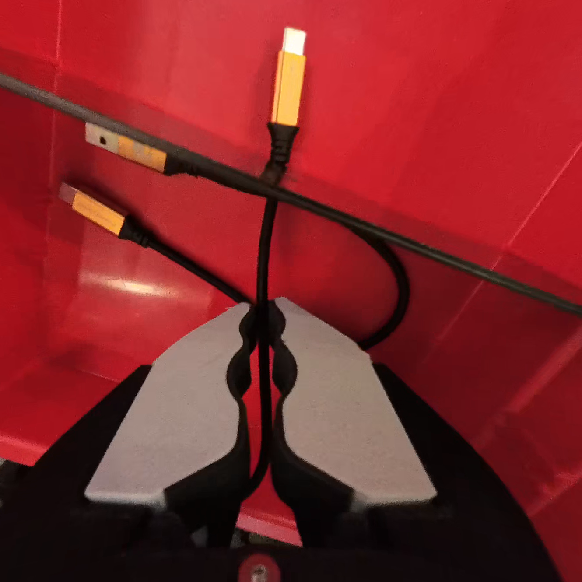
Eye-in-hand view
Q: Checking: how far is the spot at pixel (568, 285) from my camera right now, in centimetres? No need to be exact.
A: 12 centimetres
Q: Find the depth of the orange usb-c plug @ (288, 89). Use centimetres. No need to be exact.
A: 12 centimetres
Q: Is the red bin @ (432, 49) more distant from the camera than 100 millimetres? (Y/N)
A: Y
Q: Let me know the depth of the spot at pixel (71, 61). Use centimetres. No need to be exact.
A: 13 centimetres
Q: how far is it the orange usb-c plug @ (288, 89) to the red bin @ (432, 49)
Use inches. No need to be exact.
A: 2 inches
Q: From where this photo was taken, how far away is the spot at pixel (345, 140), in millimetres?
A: 140 millimetres
